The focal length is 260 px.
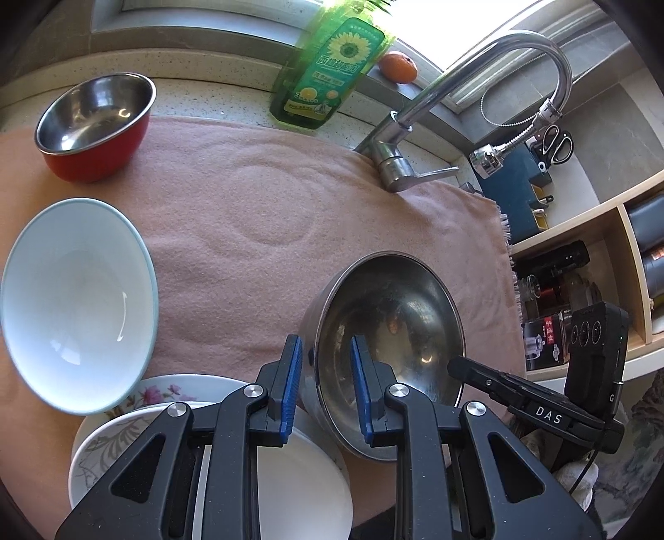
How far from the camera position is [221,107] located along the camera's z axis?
0.859 ft

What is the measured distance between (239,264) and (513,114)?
649 millimetres

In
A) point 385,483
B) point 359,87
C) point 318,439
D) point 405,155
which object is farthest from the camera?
point 405,155

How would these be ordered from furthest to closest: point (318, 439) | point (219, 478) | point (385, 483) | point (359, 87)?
point (359, 87), point (385, 483), point (318, 439), point (219, 478)

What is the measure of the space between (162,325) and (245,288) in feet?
0.22

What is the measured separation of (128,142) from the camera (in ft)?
0.41

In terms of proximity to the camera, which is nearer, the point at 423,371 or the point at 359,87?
the point at 423,371

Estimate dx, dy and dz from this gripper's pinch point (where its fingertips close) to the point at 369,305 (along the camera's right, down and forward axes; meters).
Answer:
(0.032, -0.012, 0.058)

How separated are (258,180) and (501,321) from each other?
44.8cm

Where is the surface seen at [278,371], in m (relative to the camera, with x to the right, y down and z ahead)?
(-0.019, 0.037, 0.093)

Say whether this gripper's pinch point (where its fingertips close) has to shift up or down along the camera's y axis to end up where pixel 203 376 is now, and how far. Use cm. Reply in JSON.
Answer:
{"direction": "down", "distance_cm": 2.4}

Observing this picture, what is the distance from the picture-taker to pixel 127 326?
107 mm

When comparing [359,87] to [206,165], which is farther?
[359,87]

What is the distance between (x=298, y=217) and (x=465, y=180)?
0.50 m

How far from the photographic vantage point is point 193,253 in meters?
0.17

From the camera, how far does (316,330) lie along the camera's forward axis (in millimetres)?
126

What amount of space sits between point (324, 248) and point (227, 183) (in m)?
0.10

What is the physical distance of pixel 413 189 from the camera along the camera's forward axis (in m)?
0.34

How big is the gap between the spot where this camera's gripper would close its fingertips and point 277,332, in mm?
66

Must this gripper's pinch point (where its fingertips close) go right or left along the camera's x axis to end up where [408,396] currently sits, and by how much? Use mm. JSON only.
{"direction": "right", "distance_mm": 28}

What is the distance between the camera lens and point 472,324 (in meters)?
0.33

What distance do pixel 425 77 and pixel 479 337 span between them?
56.2cm

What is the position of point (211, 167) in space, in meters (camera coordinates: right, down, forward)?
(-0.103, -0.096, 0.196)

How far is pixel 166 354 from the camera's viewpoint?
14.1 centimetres

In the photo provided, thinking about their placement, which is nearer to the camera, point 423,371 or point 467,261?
point 423,371

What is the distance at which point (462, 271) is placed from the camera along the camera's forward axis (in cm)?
34.6

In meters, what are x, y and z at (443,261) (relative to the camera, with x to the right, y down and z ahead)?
(0.159, -0.020, 0.326)
